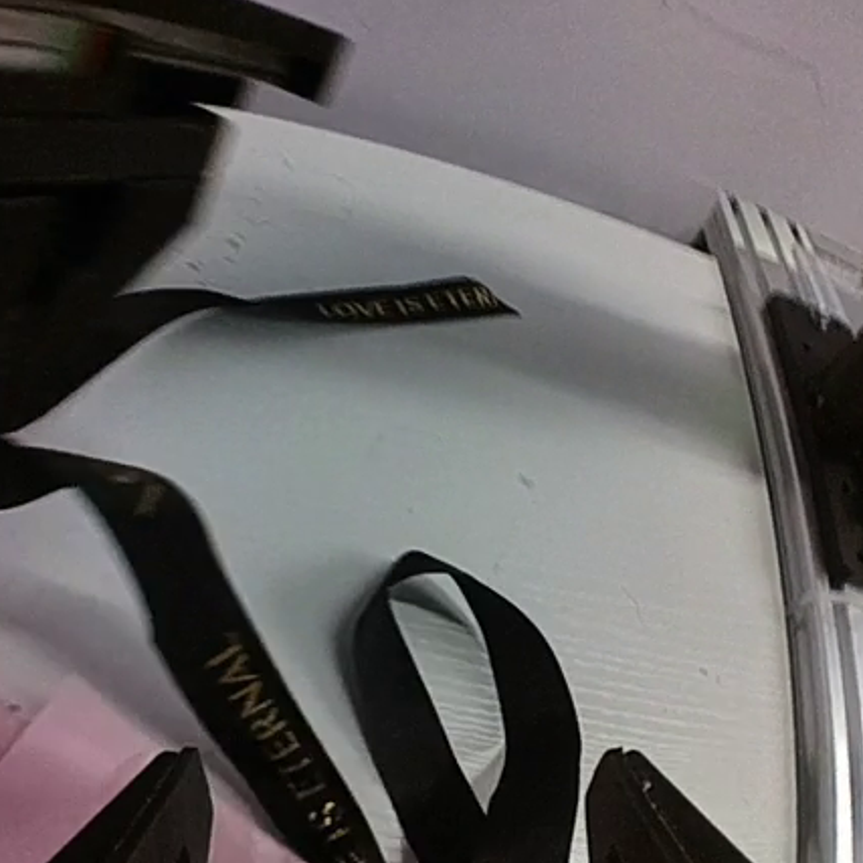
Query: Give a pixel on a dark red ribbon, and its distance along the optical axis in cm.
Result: not in this picture
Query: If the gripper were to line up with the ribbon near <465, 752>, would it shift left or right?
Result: right
